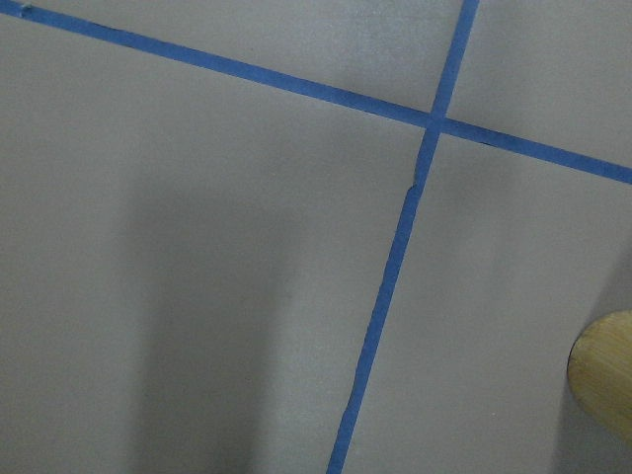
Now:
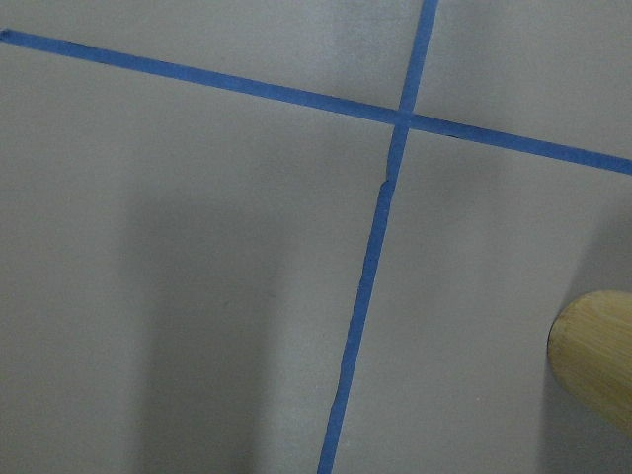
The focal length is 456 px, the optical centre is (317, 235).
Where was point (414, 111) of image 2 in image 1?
[447, 115]
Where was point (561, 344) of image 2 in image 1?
[583, 363]
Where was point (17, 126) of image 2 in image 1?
[34, 107]
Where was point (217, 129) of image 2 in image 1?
[242, 122]
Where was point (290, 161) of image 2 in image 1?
[316, 159]
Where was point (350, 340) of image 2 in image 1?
[366, 346]
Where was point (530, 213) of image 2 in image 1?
[560, 227]
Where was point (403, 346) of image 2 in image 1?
[420, 355]
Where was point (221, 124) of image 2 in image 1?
[246, 117]
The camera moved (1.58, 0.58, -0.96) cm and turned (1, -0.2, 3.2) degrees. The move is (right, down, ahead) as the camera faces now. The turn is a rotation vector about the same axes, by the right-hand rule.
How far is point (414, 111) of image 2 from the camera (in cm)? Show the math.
In image 1: (447, 115)
Lens distortion: small
Corrected for the turn = (447, 115) rotated by (-1, 0.2, -3.2) degrees = (441, 116)
Shift in x = 441 - 414 = 27 px
Pixels from centre = 441 - 317 = 124 px
Depth = (focal length * move right - pixels from centre * move ahead) / shift = (456 * 1.58 - 124 * (-0.96)) / 27 = (720.48 - (-119.04)) / 27 = 839.52 / 27 = 31.1 cm
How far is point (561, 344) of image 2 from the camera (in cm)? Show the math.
In image 1: (583, 363)
Lens distortion: small
Corrected for the turn = (583, 363) rotated by (-1, 0.2, -3.2) degrees = (593, 357)
Shift in x = 593 - 561 = 32 px
Pixels from centre = 593 - 317 = 276 px
Depth = (focal length * move right - pixels from centre * move ahead) / shift = (456 * 1.58 - 276 * (-0.96)) / 32 = (720.48 - (-264.96)) / 32 = 985.44 / 32 = 30.8 cm
